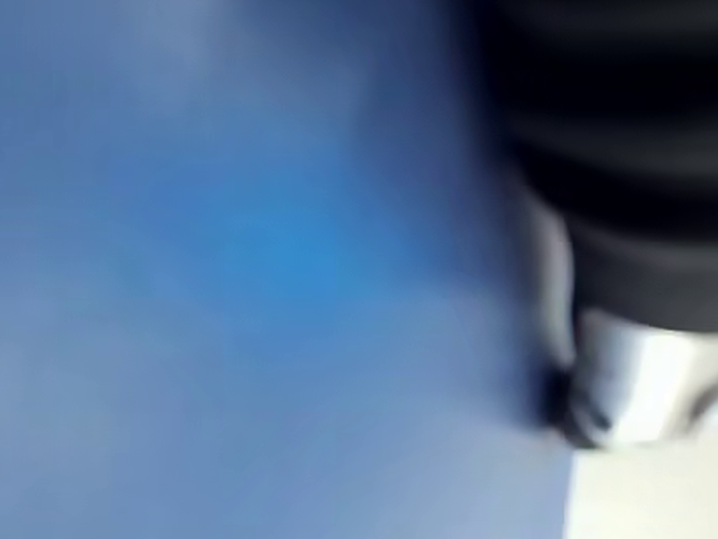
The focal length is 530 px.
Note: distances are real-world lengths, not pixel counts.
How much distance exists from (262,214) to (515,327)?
0.162ft

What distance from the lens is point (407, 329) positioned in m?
0.068

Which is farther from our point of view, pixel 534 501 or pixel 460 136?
pixel 534 501

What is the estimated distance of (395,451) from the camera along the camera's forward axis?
70mm

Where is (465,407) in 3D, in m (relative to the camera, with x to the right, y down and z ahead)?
(0.016, 0.020, 0.079)

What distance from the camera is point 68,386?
43 mm

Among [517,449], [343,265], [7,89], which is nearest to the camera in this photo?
[7,89]

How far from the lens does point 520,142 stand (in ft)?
0.217

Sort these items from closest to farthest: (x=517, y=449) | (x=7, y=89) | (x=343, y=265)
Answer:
(x=7, y=89) → (x=343, y=265) → (x=517, y=449)

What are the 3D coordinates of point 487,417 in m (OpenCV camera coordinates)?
(0.020, 0.023, 0.083)

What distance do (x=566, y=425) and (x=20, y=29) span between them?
8.7cm

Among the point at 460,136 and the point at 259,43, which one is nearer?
the point at 259,43

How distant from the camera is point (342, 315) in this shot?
0.060 meters

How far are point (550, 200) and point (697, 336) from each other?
0.025m

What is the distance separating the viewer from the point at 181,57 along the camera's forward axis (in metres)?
0.046

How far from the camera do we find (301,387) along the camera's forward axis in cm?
5.8

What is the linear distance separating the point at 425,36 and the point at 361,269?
0.094ft

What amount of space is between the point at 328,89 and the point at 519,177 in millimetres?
34

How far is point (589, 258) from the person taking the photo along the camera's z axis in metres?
0.066

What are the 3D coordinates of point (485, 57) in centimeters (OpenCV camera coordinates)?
(1.6, -2.7, 7.0)

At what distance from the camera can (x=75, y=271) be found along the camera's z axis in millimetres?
42

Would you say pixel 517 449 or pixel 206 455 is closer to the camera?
pixel 206 455

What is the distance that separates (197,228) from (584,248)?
46 millimetres
